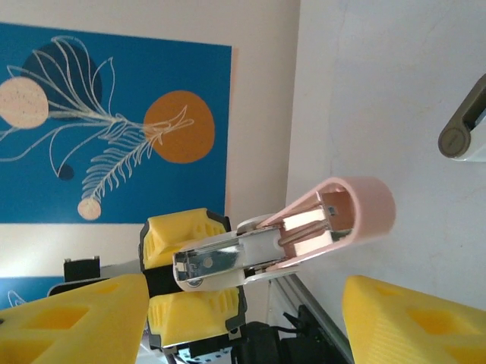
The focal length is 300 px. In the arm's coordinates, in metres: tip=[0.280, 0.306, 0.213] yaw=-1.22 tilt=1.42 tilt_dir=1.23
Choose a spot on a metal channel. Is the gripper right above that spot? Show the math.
Metal channel: pixel (219, 265)
Where the gripper would land: right of the picture
Gap right in the picture ≈ -0.037 m
Gap up in the picture ≈ 0.005 m
Picture right, in the arm's axes = (cos(yaw), sin(yaw)) = (cos(-1.22), sin(-1.22)) = (0.344, -0.939)
Picture up, in the arm's axes = (-sin(yaw), cos(yaw)) = (0.939, 0.344)
Move = gap right × picture right + gap up × picture up = -0.037 × (0.344, -0.939) + 0.005 × (0.939, 0.344) = (-0.008, 0.036) m
Goal = tip + move = (0.280, 0.306) + (-0.008, 0.036) = (0.272, 0.342) m
Length of the move = √((-0.008)² + 0.036²) = 0.037 m
Lined up (within 0.02 m)? 0.037 ≥ 0.02, so no
